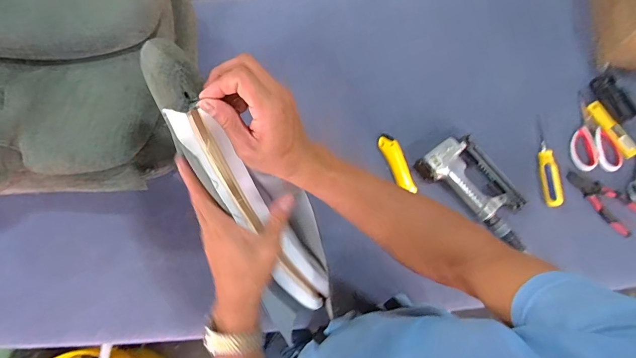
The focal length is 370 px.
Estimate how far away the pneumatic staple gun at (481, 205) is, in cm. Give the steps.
Edge pixels: (415, 162), (525, 248)
True size across the view ≈ 27.4 cm
Size in the image = √((525 - 415)² + (248 - 162)²) = 140 px
Distance = focal length × true size / size in the image = 370 × 27.4 / 140 = 72.4 cm
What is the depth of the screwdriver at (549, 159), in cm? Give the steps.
Edge pixels: (539, 119), (555, 207)
True size across the view ≈ 18.0 cm
Size in the image = √((555 - 539)² + (207 - 119)²) = 89 px
Distance = focal length × true size / size in the image = 370 × 18.0 / 89 = 74.8 cm
